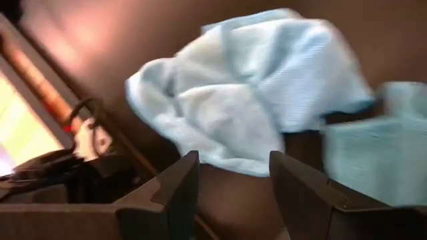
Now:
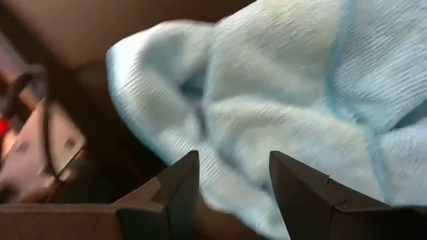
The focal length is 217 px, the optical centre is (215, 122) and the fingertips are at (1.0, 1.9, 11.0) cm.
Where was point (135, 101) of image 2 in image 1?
[142, 104]
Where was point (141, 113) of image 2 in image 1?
[145, 109]
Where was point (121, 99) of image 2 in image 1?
[134, 102]
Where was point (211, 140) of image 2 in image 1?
[183, 116]
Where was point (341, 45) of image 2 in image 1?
[229, 50]
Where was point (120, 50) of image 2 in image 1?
[131, 79]
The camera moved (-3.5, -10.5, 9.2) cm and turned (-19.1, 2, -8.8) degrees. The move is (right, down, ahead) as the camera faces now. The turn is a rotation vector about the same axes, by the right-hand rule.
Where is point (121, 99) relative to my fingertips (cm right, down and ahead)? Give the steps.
Match in image 1: (134, 102)
Lens distortion: small
Corrected for the turn = (134, 102) rotated by (19.1, -2, 8.8) degrees = (127, 8)
Shift in y = 8 - 99 = -91 px
Pixels from centre = 8 - 122 = -114 px
Depth = (focal length * move down - pixels from centre * move ahead) / shift = (217 * (-10.5) - (-114) * 9.2) / (-91) = (-2278.5 - (-1048.8)) / (-91) = -1229.7 / (-91) = 13.5 cm
Right of the camera = (x - centre x) * depth / focal length = (121 - 215) * 13.5 / 217 = -5.8 cm
Down from the camera = (y - centre y) * depth / focal length = (99 - 122) * 13.5 / 217 = -1.4 cm
From the fingertips = (right, down, depth) - fingertips = (-5.8, -1.4, 13.5) - (1.0, 1.9, 11.0) = (-6.8, -3.3, 2.5) cm
Between the fingers? no
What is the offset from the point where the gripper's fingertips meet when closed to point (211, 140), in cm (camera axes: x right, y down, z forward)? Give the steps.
Match in image 1: (183, 116)
Lens distortion: small
Corrected for the turn = (183, 116) rotated by (19.1, -2, 8.8) degrees = (180, 34)
Shift in y = 34 - 140 = -106 px
Pixels from centre = 34 - 122 = -88 px
Depth = (focal length * move down - pixels from centre * move ahead) / shift = (217 * (-10.5) - (-88) * 9.2) / (-106) = (-2278.5 - (-809.6)) / (-106) = -1468.9 / (-106) = 13.9 cm
Right of the camera = (x - centre x) * depth / focal length = (211 - 215) * 13.9 / 217 = -0.3 cm
Down from the camera = (y - centre y) * depth / focal length = (140 - 122) * 13.9 / 217 = 1.2 cm
From the fingertips = (right, down, depth) - fingertips = (-0.3, 1.2, 13.9) - (1.0, 1.9, 11.0) = (-1.3, -0.7, 2.9) cm
Between the fingers? no
